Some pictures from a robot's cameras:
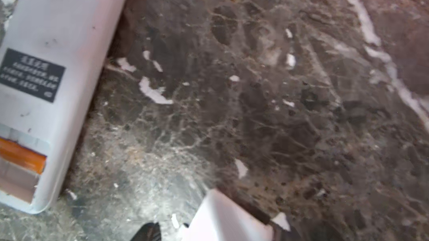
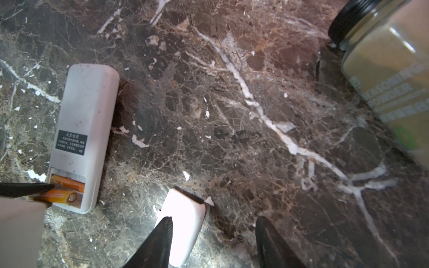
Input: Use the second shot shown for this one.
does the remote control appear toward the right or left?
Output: Left
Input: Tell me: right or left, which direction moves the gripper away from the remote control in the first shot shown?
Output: Right
